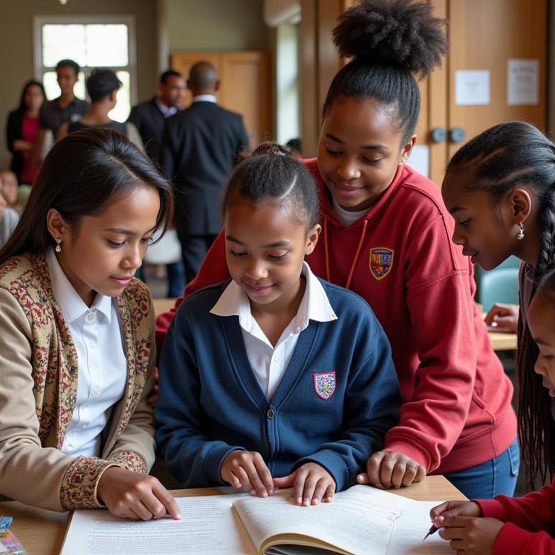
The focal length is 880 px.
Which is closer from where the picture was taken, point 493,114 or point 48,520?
point 48,520

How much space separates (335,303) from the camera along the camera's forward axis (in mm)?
1533

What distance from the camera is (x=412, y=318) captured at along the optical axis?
1.62 m

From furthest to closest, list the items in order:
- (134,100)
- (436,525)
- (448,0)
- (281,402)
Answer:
(134,100) → (448,0) → (281,402) → (436,525)

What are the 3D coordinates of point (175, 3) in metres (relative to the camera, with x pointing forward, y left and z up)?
(8.73, 1.00, 2.68)

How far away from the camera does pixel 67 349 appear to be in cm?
147

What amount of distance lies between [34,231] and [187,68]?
285 inches

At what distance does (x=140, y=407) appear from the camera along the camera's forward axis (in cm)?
163

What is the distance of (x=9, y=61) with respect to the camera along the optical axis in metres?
10.3

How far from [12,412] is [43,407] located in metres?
0.11

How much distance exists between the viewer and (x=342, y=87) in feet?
5.43

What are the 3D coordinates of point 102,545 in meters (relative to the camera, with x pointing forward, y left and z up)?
(1.15, 0.23, -0.36)

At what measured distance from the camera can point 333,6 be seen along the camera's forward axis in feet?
18.2

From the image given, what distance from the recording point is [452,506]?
3.96ft

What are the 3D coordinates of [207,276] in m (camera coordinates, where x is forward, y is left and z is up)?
(1.76, 0.14, 0.00)

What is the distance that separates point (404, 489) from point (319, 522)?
9.4 inches

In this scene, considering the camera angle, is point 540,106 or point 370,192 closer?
point 370,192

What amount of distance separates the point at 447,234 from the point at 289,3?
234 inches

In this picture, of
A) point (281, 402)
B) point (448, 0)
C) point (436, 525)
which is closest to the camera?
point (436, 525)

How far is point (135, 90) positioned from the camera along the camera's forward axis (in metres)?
10.5

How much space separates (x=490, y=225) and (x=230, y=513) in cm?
65

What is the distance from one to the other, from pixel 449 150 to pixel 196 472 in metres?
4.10

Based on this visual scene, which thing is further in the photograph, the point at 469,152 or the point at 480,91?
the point at 480,91
